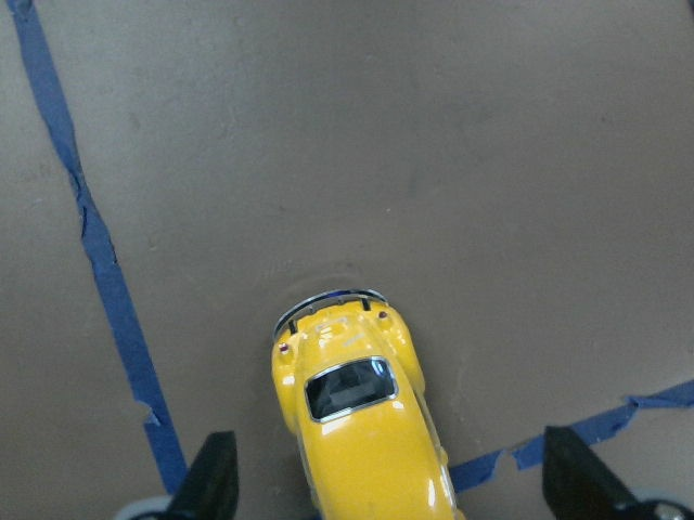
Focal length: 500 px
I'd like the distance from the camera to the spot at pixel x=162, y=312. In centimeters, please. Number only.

18.1

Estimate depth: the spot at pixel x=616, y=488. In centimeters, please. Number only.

11.3

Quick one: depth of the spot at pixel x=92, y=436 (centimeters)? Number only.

18.0

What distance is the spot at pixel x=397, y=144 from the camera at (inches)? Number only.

7.2

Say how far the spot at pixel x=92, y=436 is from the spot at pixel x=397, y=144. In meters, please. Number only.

0.153

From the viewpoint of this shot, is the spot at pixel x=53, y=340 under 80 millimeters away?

No.

